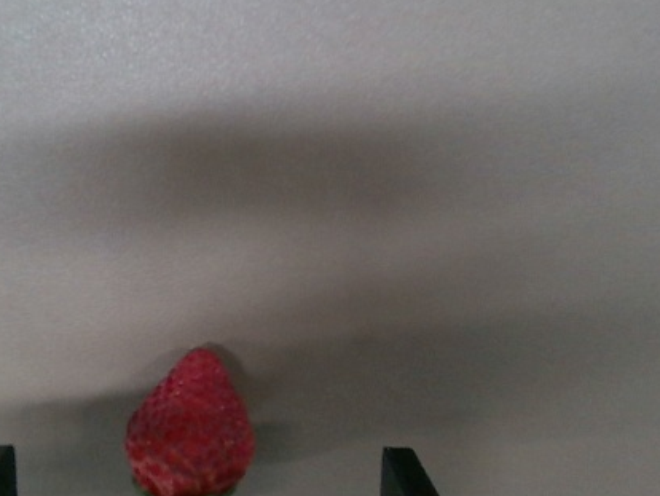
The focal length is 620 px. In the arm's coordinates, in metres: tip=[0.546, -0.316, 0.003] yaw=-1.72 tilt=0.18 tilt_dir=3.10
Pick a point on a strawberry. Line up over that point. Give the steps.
Strawberry: pixel (190, 442)
Spot straight below the gripper: (200, 460)
Offset right in the image ≈ -0.001 m
Offset up in the image ≈ 0.014 m
Image right, in the arm's axes = (cos(yaw), sin(yaw)) = (cos(-1.72), sin(-1.72)) = (-0.149, -0.989)
Image up, in the arm's axes = (-sin(yaw), cos(yaw)) = (0.989, -0.149)
Move = offset right × image right + offset up × image up = -0.001 × (-0.149, -0.989) + 0.014 × (0.989, -0.149) = (0.014, -0.001) m
New position = tip + move = (0.546, -0.316) + (0.014, -0.001) = (0.560, -0.317) m
Length of the move = √(0.014² + (-0.001)²) = 0.014 m
Lined up before moving (within 0.02 m)? 0.014 < 0.02, so yes
